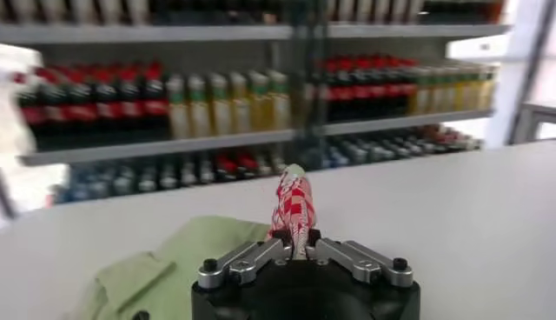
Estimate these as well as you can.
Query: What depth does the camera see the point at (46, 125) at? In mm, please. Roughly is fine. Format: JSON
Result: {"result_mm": 888}
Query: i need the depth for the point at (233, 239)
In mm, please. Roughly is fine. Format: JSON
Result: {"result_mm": 375}
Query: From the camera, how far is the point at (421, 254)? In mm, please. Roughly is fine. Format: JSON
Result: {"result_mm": 353}
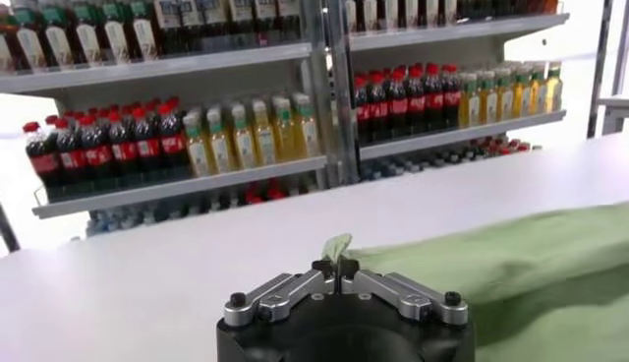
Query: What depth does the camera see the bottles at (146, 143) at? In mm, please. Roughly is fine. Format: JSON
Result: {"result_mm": 974}
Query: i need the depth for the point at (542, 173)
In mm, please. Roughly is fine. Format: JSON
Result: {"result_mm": 527}
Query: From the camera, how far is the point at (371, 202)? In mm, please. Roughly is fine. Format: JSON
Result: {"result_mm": 498}
